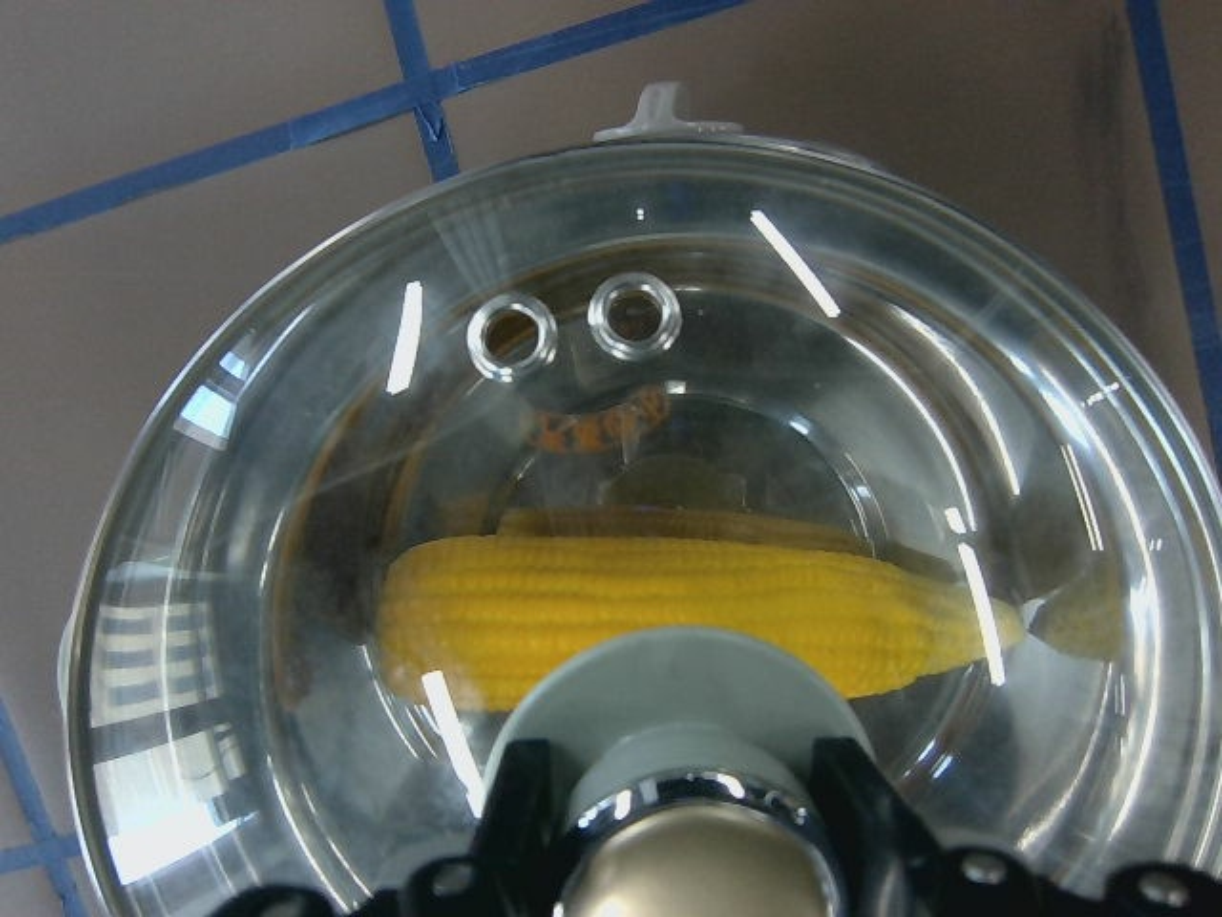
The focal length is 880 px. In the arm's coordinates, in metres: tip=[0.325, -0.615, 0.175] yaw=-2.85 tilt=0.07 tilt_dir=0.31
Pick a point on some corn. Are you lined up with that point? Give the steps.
Corn: at (493, 610)
Spot straight below the gripper: (681, 572)
Offset right in the image ≈ -0.048 m
Offset up in the image ≈ 0.014 m (measured parallel to the ground, though from here the point appears below the landing spot)
Image right, in the arm's axes = (cos(yaw), sin(yaw)) = (cos(-2.85), sin(-2.85)) = (-0.958, -0.287)
Image up, in the arm's axes = (-sin(yaw), cos(yaw)) = (0.287, -0.958)
Move = offset right × image right + offset up × image up = -0.048 × (-0.958, -0.287) + 0.014 × (0.287, -0.958) = (0.050, 0.000) m
New position = tip + move = (0.325, -0.615) + (0.050, 0.000) = (0.375, -0.615) m
Length of the move = √(0.050² + 0.000²) = 0.050 m
Lined up (within 0.02 m)? 0.050 ≥ 0.02, so no
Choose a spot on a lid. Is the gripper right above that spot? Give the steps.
Lid: at (990, 568)
Spot straight below the gripper: (681, 572)
Offset right in the image ≈ 0.077 m
Offset up in the image ≈ 0.025 m
Image right, in the arm's axes = (cos(yaw), sin(yaw)) = (cos(-2.85), sin(-2.85)) = (-0.958, -0.287)
Image up, in the arm's axes = (-sin(yaw), cos(yaw)) = (0.287, -0.958)
Move = offset right × image right + offset up × image up = 0.077 × (-0.958, -0.287) + 0.025 × (0.287, -0.958) = (-0.067, -0.046) m
New position = tip + move = (0.325, -0.615) + (-0.067, -0.046) = (0.258, -0.661) m
Length of the move = √((-0.067)² + (-0.046)²) = 0.081 m
Lined up (within 0.02 m)? 0.081 ≥ 0.02, so no
